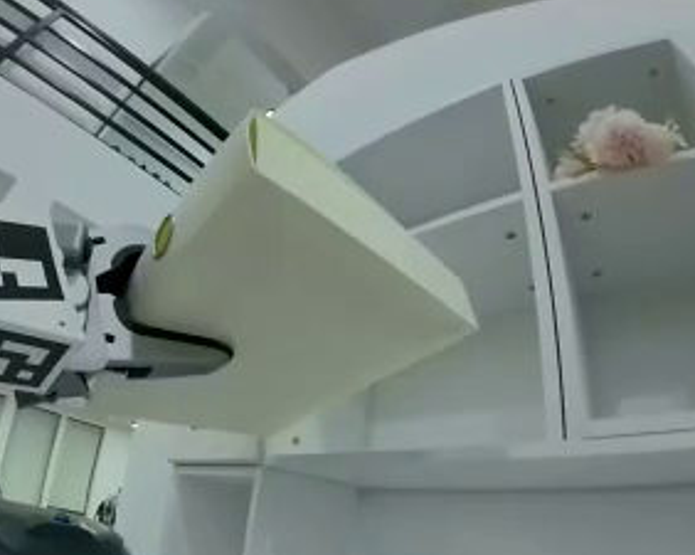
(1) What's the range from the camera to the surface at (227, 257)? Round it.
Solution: Around 23 centimetres
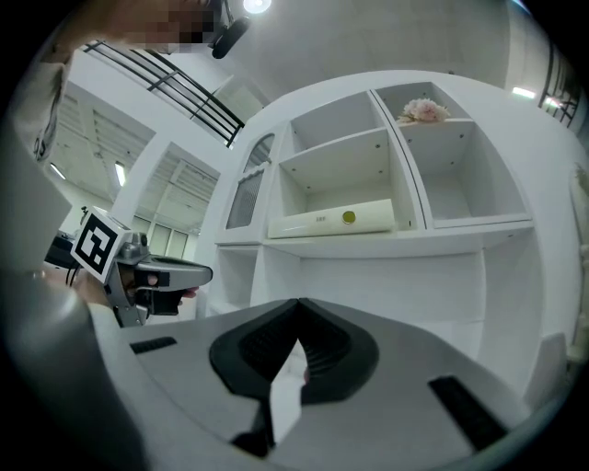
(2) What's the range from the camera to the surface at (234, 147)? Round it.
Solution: Around 184 centimetres
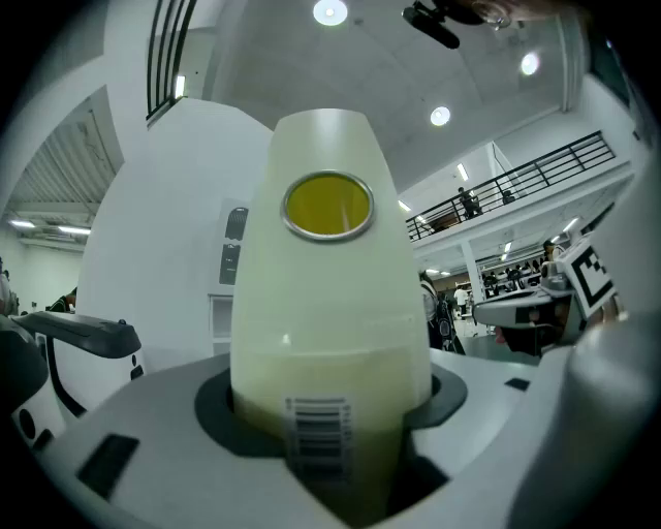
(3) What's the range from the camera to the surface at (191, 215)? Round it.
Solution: Around 86 centimetres
